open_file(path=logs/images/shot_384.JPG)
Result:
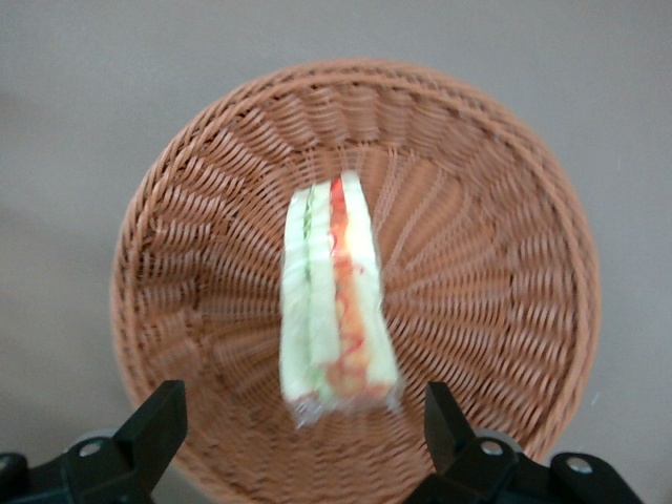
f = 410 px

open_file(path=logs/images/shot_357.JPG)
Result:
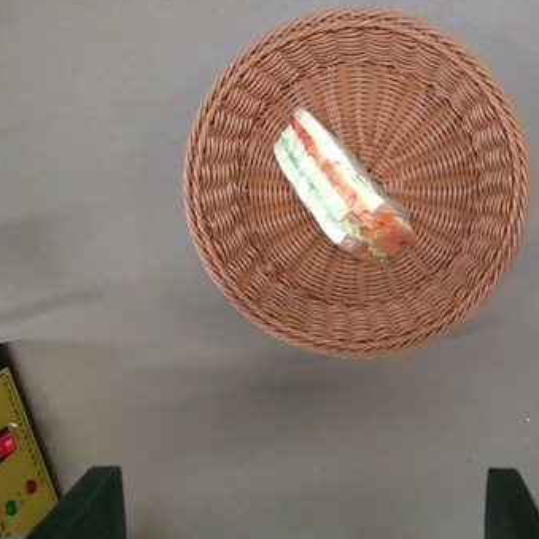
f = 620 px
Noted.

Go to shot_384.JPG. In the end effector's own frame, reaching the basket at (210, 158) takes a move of 2.6 in to the left, 3.8 in up and 4.2 in forward.
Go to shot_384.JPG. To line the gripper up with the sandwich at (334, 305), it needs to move 0.4 in to the right.
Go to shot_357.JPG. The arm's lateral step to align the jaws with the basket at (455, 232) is 4.2 in to the right.
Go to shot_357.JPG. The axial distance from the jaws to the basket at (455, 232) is 16.4 in.
